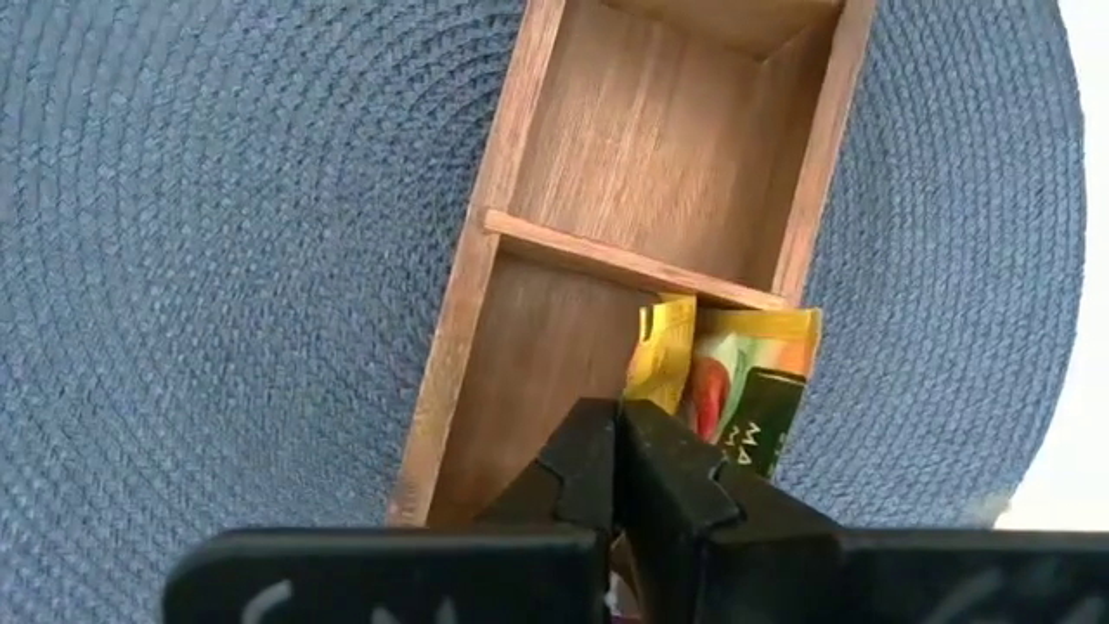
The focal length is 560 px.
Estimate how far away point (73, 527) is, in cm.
15.1
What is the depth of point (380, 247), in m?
0.161
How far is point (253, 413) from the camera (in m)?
0.157
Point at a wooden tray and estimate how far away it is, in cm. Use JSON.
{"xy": [664, 144], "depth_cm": 15.0}
